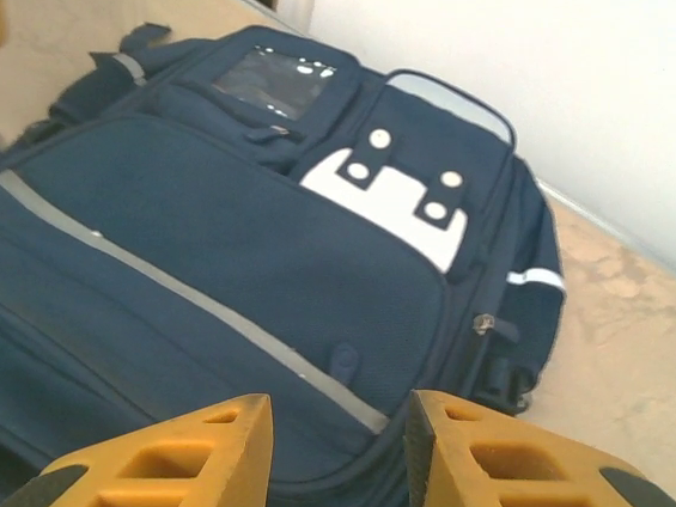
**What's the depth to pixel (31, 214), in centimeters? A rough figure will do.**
About 24 cm

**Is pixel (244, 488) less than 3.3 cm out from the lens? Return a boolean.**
False

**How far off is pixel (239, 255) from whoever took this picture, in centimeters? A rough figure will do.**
About 26 cm

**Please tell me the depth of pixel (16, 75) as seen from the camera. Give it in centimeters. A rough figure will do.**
About 42 cm

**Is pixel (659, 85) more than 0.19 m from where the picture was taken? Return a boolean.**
True

